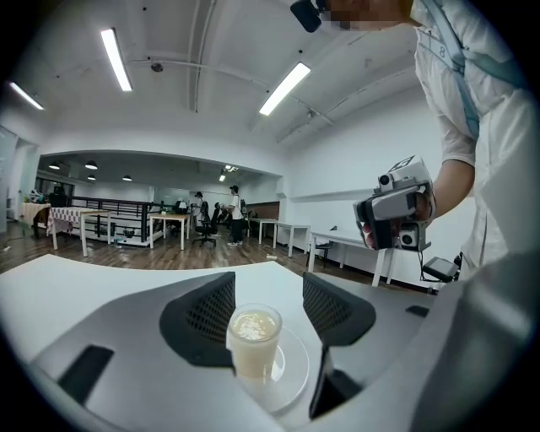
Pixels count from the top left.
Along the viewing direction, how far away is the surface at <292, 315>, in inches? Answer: Approximately 8.9 in
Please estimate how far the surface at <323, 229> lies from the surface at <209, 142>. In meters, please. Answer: Approximately 3.402 m
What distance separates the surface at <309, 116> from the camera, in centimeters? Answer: Approximately 206.5 cm
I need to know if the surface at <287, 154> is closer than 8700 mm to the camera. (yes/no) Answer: Yes
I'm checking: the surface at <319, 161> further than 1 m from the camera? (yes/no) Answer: Yes
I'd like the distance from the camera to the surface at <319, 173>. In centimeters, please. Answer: Approximately 278.2 cm
